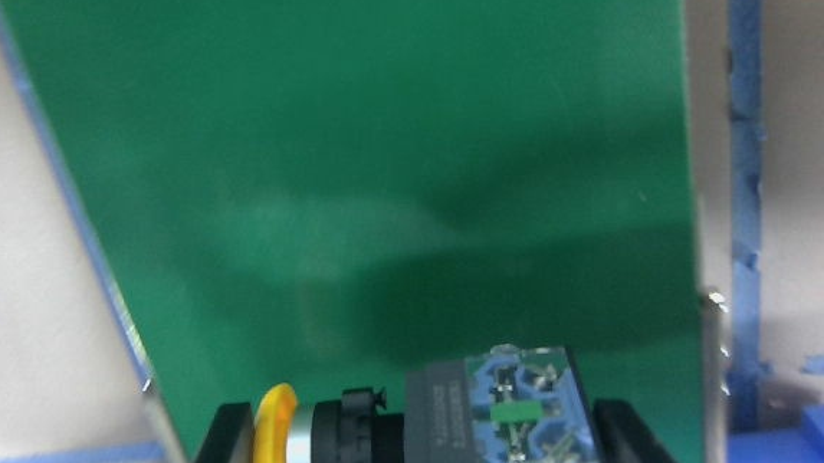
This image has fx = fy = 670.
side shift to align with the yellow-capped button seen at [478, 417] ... right: 0.4 in
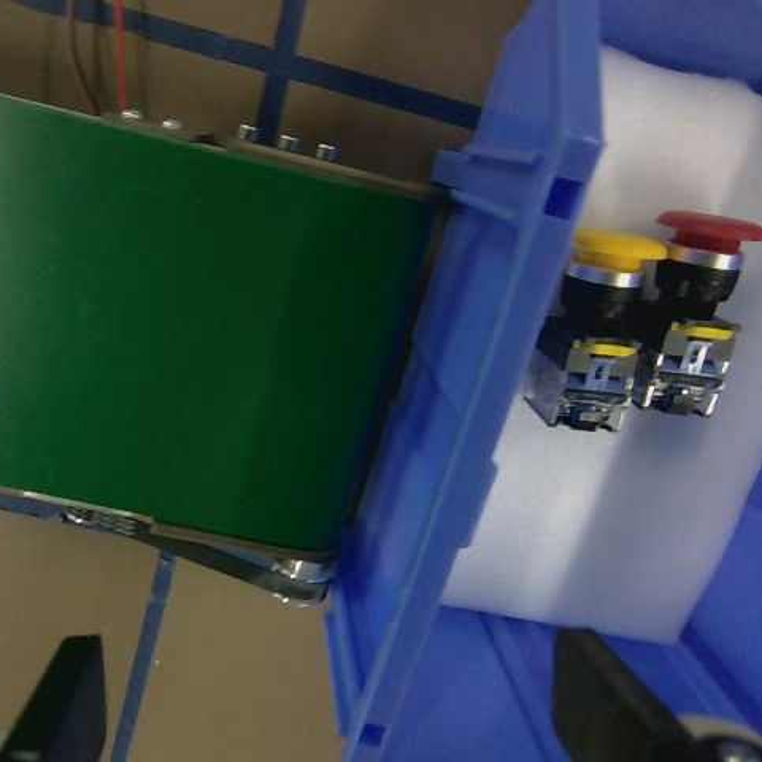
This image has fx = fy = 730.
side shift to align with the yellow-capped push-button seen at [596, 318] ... right: 4.7 in
